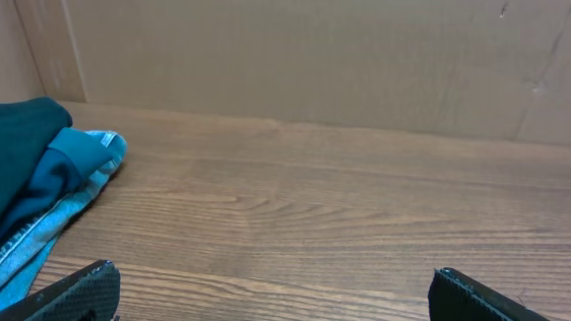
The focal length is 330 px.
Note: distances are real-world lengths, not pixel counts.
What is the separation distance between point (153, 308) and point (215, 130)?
0.345 metres

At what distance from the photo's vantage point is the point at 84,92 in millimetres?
625

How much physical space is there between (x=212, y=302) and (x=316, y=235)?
0.131 m

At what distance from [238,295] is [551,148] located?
611 mm

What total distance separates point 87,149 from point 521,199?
20.92 inches

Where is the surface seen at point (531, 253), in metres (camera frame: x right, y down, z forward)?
(0.262, 0.099, 0.354)

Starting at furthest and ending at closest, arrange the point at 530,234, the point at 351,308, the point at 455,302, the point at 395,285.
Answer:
the point at 530,234
the point at 395,285
the point at 351,308
the point at 455,302

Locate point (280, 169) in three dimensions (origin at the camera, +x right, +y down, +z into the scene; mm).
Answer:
(-7, 12, 470)

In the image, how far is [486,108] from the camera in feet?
1.929

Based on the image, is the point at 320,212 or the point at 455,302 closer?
the point at 455,302

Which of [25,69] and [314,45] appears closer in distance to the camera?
[314,45]

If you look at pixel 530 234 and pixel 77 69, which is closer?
pixel 530 234

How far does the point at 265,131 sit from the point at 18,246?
0.380 meters

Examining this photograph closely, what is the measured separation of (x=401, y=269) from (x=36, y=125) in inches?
14.93

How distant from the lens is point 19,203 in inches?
10.95

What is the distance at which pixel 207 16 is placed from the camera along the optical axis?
54.4 centimetres

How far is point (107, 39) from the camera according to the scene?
1.879 ft

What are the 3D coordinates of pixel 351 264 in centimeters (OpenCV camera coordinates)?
(6.4, 10.2, 32.3)

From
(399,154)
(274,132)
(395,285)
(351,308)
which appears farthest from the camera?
(274,132)

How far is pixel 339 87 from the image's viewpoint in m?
0.587

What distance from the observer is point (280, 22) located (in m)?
0.543

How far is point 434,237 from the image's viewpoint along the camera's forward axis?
367mm

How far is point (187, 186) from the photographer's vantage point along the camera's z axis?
416 mm
